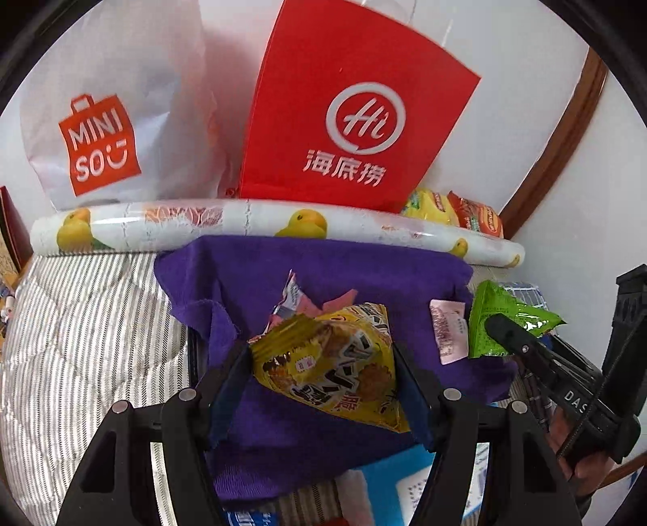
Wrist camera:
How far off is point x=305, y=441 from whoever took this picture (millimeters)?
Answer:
160 mm
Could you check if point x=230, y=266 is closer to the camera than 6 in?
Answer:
no
